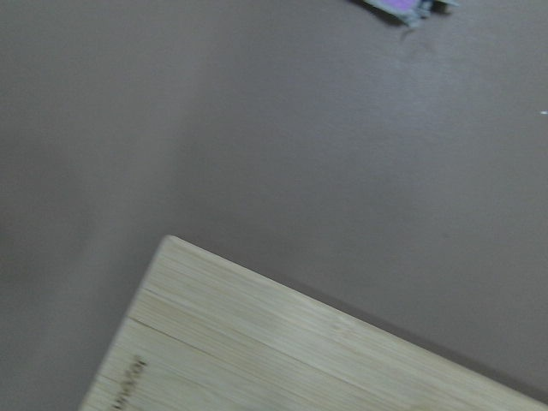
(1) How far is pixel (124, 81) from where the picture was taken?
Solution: I'd say 12.3 inches.
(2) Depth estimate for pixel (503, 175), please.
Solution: Somewhere near 12.2 inches.
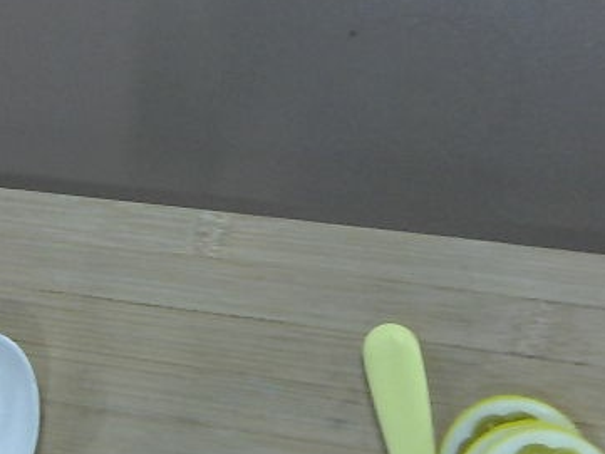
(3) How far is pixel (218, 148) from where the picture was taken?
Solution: I'd say 13.4 inches.
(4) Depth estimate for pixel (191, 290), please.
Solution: Somewhere near 12.8 inches.
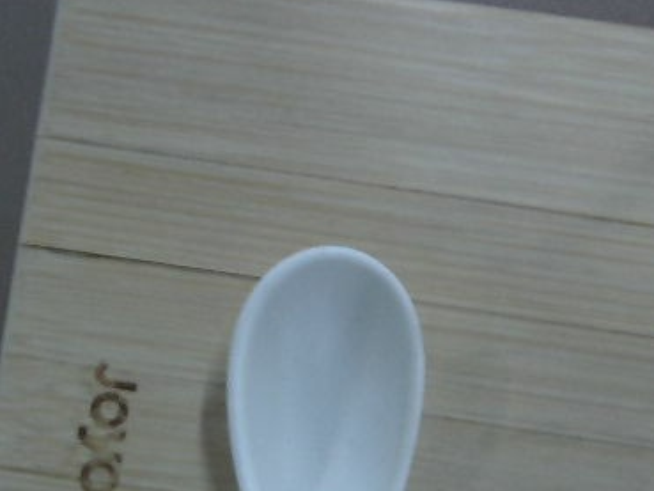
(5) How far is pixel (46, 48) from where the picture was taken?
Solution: I'd say 7.1 inches.
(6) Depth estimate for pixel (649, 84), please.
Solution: Somewhere near 7.0 inches.
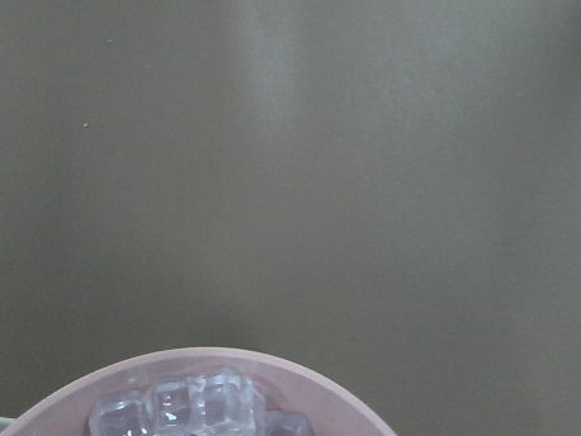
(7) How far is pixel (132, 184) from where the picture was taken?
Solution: I'd say 13.6 inches.
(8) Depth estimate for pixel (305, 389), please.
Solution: Somewhere near 9.6 inches.
